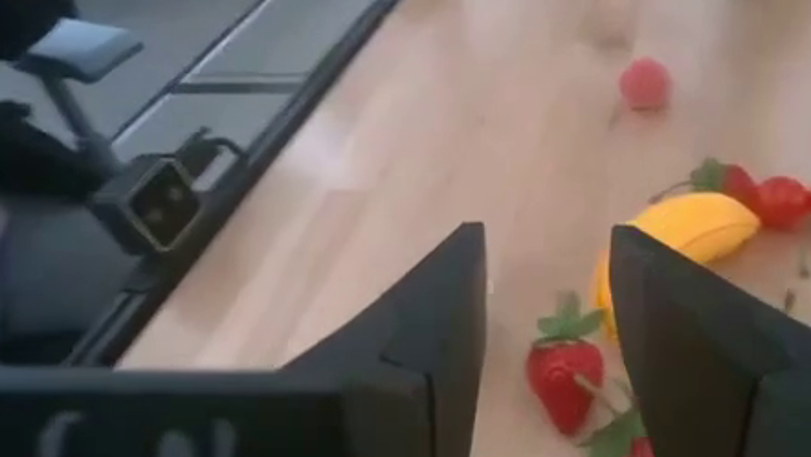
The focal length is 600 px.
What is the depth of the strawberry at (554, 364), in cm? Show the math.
Actual size ~ 3.0 cm
Edges: (527, 364), (602, 364)
Size in pixels = 602 - 527 = 75 px
Depth = focal length * actual size / size in pixels = 600 * 3.0 / 75 = 24.0 cm
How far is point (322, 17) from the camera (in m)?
2.634
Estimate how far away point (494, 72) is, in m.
0.464
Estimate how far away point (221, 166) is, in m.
0.408
